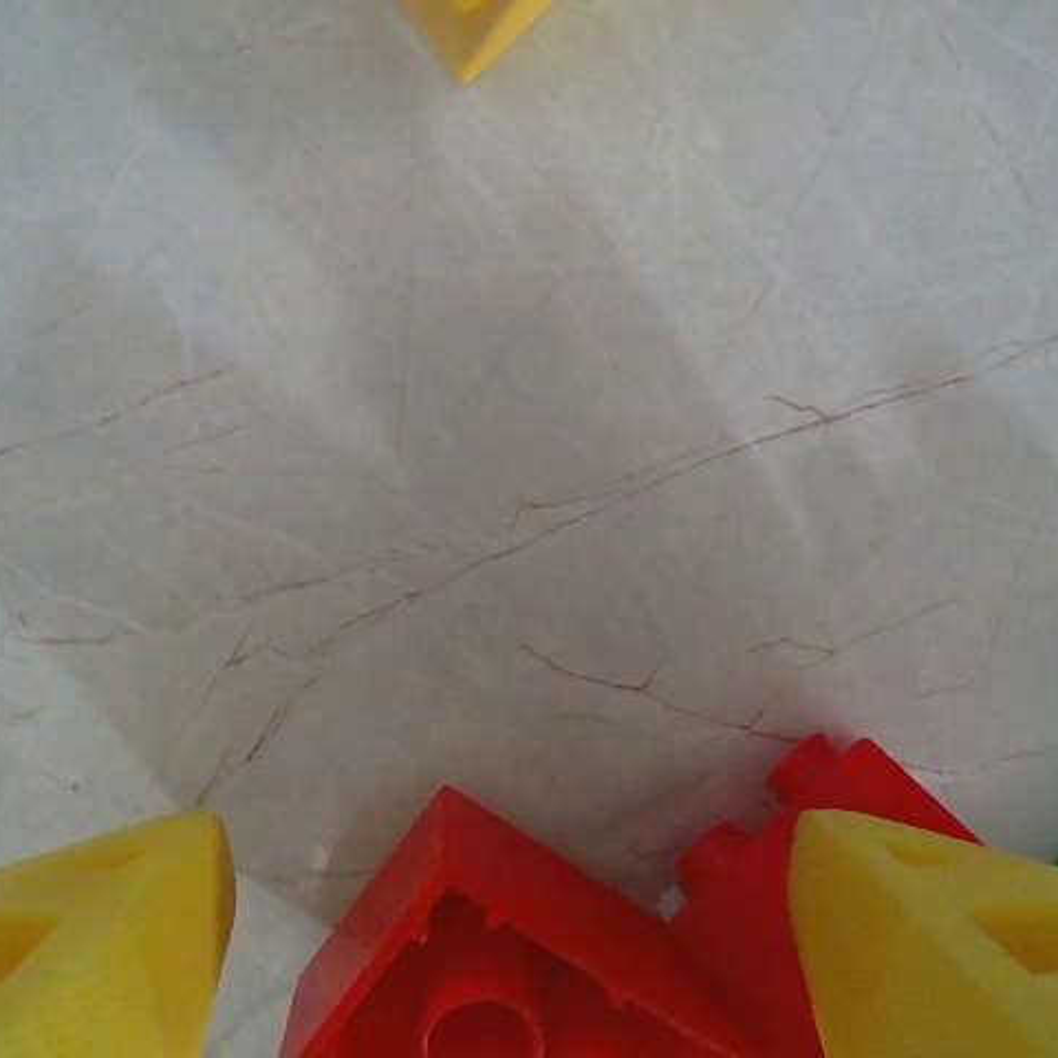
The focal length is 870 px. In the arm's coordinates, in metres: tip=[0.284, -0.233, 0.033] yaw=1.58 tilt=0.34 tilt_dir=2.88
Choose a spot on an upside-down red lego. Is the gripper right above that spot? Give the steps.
Upside-down red lego: pixel (470, 951)
Spot straight below the gripper: (510, 859)
Gap right in the picture ≈ -0.005 m
Gap up in the picture ≈ -0.010 m
Picture right, in the arm's axes = (cos(yaw), sin(yaw)) = (cos(1.58), sin(1.58)) = (-0.009, 1.000)
Picture up, in the arm's axes = (-sin(yaw), cos(yaw)) = (-1.000, -0.009)
Move = gap right · picture right + gap up · picture up = -0.005 · (-0.009, 1.000) + (-0.010) · (-1.000, -0.009) = (0.010, -0.005) m
Target = tip + move = (0.284, -0.233) + (0.010, -0.005) = (0.294, -0.238) m
Distance to move = √(0.010² + (-0.005)²) = 0.011 m
Lined up (within 0.02 m)? 0.011 < 0.02, so yes
